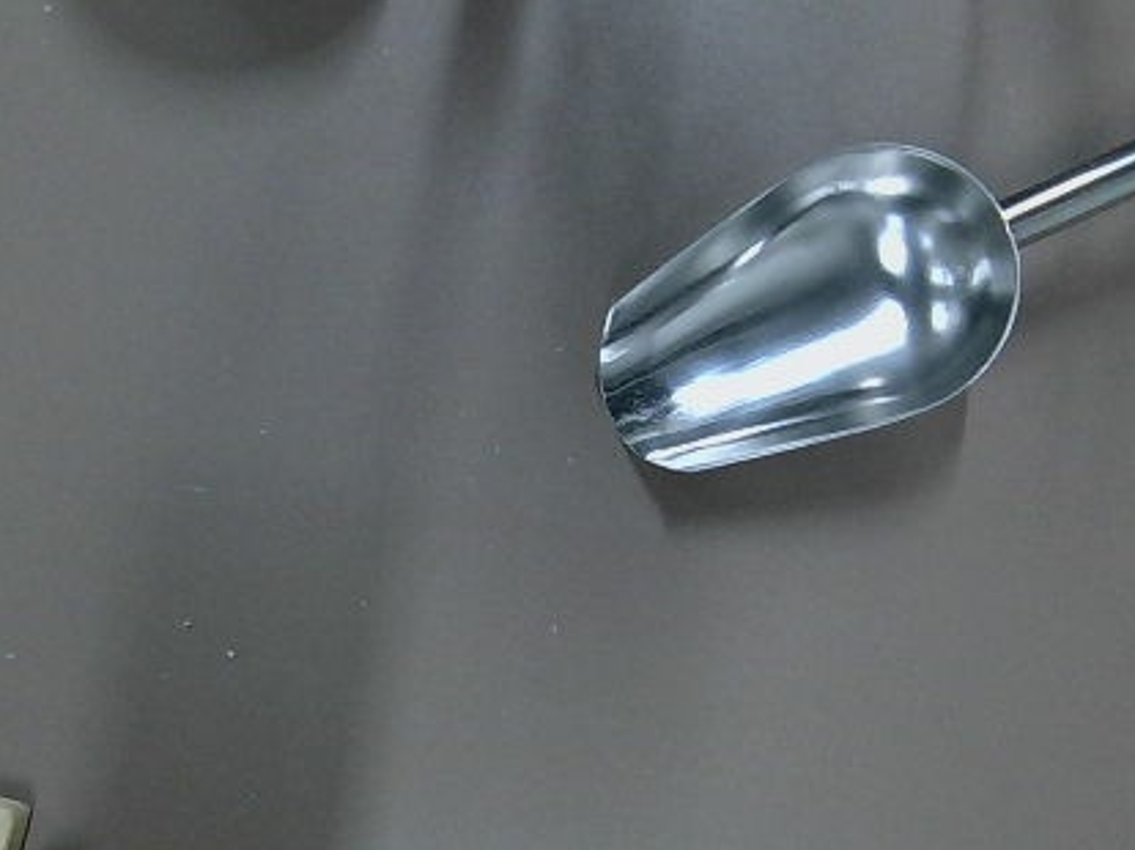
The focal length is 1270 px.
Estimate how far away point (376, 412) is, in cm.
47.2
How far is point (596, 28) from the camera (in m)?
0.491
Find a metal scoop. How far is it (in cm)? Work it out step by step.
Position in the image: (848, 297)
Endpoints: (888, 145), (980, 374)
Size in pixels = √((980 − 888)² + (374 − 145)²) = 247 px
Physical size ≈ 8.8 cm
Depth = focal length × physical size / size in pixels = 1270 × 8.8 / 247 = 45.2 cm
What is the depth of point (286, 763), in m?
0.457
